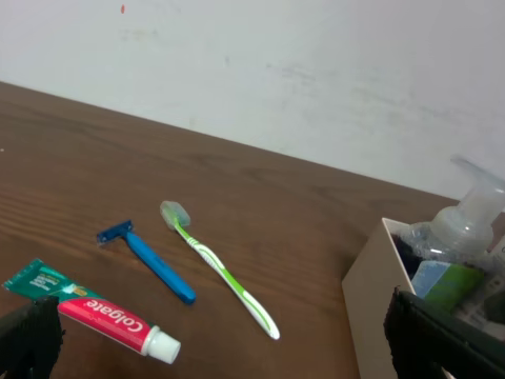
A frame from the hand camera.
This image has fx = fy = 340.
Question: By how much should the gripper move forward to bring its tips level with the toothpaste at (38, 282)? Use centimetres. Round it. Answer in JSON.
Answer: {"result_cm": 14}

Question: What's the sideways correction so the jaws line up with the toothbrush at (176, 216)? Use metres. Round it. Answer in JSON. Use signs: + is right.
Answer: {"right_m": -0.05}

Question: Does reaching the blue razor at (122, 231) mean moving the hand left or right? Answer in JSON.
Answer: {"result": "left"}

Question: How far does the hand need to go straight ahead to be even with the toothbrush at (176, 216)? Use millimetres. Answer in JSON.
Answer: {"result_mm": 255}

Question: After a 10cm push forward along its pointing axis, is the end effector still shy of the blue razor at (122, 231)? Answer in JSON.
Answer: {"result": true}

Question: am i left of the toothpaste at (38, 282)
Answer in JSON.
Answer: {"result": false}

